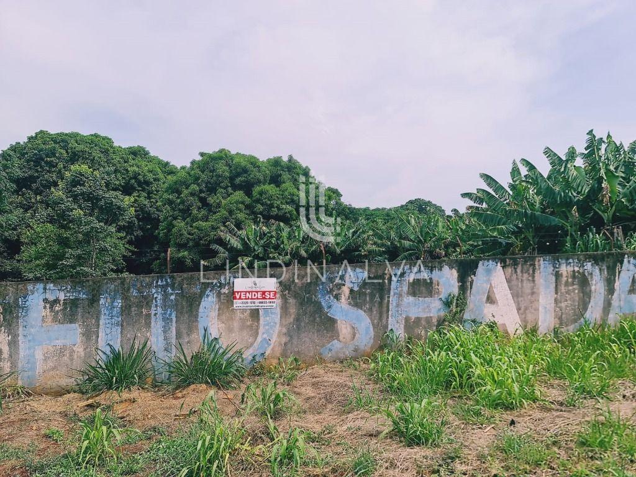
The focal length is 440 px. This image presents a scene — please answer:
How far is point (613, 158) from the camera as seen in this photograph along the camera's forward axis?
8.59 meters

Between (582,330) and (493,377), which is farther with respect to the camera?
(582,330)

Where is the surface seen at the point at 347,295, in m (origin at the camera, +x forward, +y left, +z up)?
(6.13, -0.41, -0.80)

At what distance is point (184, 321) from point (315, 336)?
1755mm

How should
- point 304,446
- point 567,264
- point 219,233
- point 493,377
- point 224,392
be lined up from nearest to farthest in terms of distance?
point 304,446 < point 493,377 < point 224,392 < point 567,264 < point 219,233

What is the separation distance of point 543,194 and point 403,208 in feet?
73.7

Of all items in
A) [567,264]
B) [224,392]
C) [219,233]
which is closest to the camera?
[224,392]

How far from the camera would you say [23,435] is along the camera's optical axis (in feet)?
13.6

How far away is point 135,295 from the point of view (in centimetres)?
586

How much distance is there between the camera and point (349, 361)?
5.87 meters

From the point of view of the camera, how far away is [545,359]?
458 centimetres

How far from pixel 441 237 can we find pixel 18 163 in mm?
18237

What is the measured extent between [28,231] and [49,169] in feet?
18.7

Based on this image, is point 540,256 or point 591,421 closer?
point 591,421

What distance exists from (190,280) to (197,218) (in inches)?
446

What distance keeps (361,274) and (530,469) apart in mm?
3491

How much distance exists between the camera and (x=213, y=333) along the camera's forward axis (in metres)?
5.92

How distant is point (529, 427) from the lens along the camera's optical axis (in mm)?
3443

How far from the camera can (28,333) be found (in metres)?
5.70

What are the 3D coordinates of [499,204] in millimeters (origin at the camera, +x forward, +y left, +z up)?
(9719, -3976, 743)

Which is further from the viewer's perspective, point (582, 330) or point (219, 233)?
point (219, 233)

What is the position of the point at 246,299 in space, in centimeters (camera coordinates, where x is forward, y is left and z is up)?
(602, 97, -83)

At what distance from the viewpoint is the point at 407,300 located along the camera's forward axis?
20.1ft
